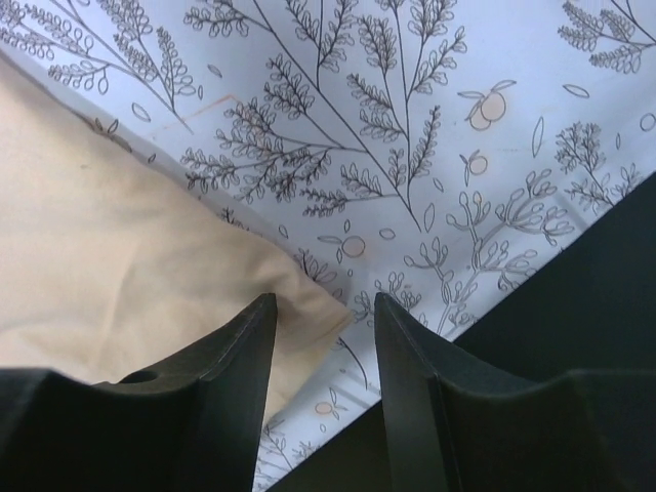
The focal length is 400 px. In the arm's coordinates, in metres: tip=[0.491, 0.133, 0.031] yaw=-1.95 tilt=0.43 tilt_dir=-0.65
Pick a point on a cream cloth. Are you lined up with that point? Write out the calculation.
Cream cloth: at (121, 271)
Where the gripper would land: (321, 284)
Gap right in the picture ≈ -0.075 m
Gap up in the picture ≈ 0.010 m
Picture right, in the arm's axes = (cos(yaw), sin(yaw)) = (cos(-1.95), sin(-1.95)) = (-0.370, -0.929)
Picture up, in the arm's axes = (-sin(yaw), cos(yaw)) = (0.929, -0.370)
Move = gap right × picture right + gap up × picture up = -0.075 × (-0.370, -0.929) + 0.010 × (0.929, -0.370) = (0.037, 0.066) m
Target = tip + move = (0.491, 0.133) + (0.037, 0.066) = (0.528, 0.199) m
Distance to move = √(0.037² + 0.066²) = 0.076 m
Lined up (within 0.02 m)? 0.076 ≥ 0.02, so no
